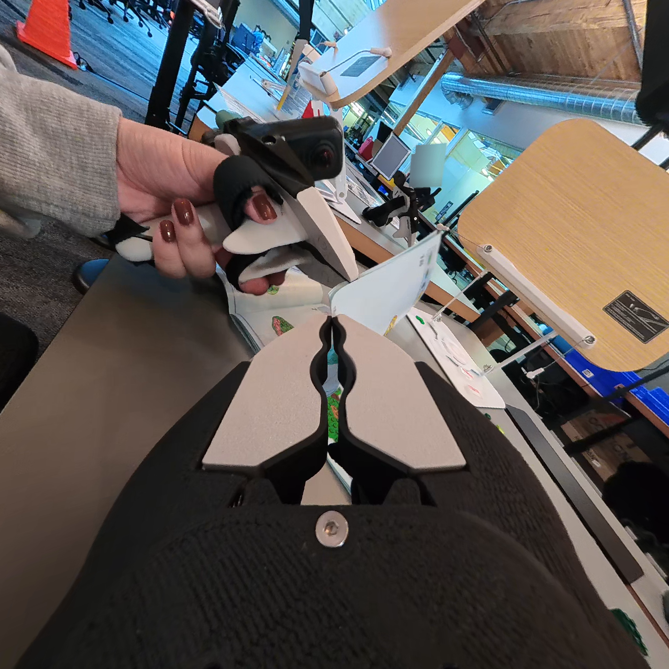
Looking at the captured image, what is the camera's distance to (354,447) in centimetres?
7.0

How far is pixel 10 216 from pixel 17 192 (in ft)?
0.094

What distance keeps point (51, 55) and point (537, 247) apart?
3.316 meters

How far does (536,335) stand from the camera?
1.705 meters

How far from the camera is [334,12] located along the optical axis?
15.989 feet

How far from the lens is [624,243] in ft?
1.299

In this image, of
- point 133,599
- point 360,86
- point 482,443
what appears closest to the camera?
point 133,599

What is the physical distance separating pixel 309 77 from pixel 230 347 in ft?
1.612

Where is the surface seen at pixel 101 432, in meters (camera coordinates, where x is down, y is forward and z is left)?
(0.045, 0.130, 0.108)

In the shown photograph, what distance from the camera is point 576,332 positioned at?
394 mm

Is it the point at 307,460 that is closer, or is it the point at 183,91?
the point at 307,460

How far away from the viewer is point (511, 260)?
438 mm

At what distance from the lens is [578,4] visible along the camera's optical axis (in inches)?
122.96

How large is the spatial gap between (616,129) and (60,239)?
517.0 cm

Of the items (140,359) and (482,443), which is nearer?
(482,443)

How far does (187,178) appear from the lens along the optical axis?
0.541ft

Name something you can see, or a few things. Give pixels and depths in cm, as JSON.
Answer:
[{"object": "building-brick instruction booklet", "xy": [275, 311], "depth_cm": 26.7}, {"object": "grey worktop", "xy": [108, 362], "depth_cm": 15.2}]

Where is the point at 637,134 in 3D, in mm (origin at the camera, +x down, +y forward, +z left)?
(-2200, 3084, -3329)
